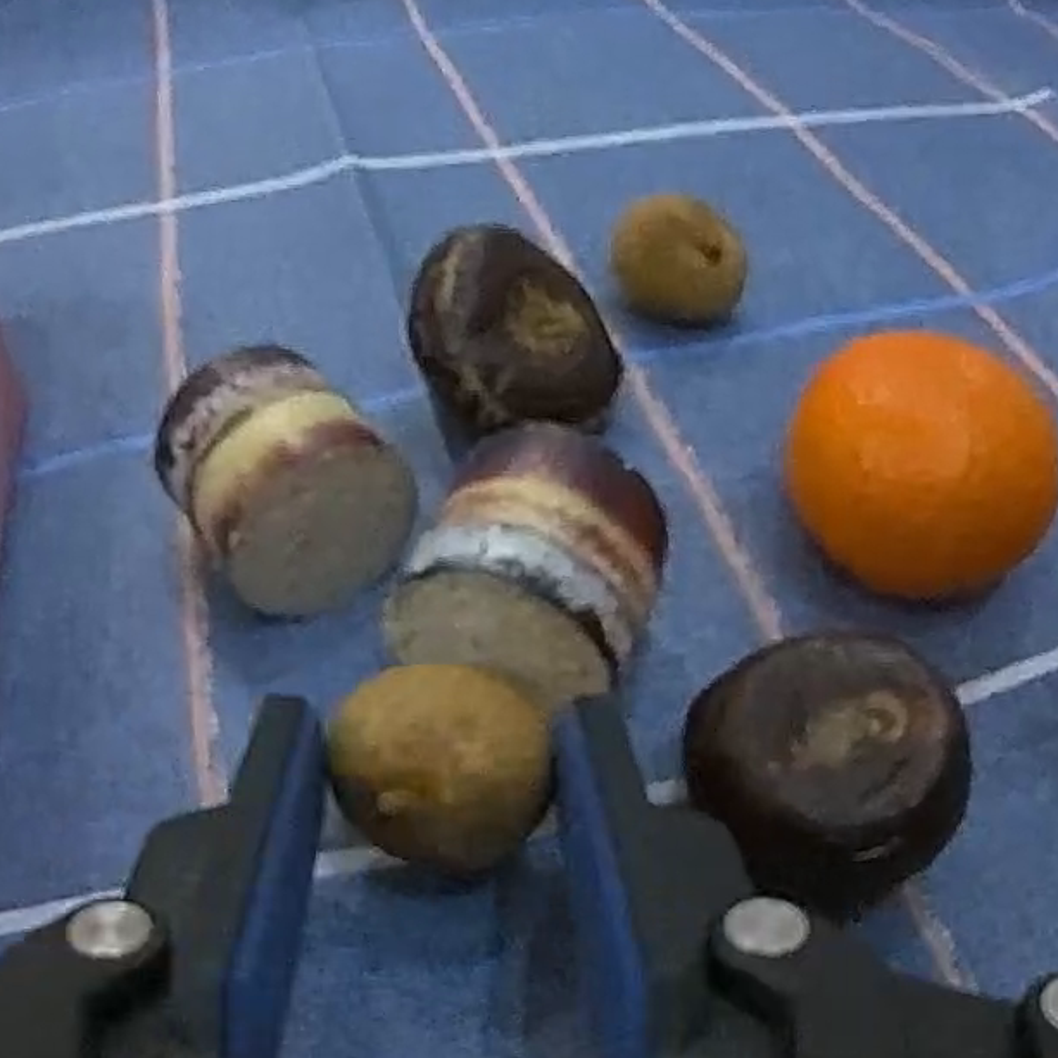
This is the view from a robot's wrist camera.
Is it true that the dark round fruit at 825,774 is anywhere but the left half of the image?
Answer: yes
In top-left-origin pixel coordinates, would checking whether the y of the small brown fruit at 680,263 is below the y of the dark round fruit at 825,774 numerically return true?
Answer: yes
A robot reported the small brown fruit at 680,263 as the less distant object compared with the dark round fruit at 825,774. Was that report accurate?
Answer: no
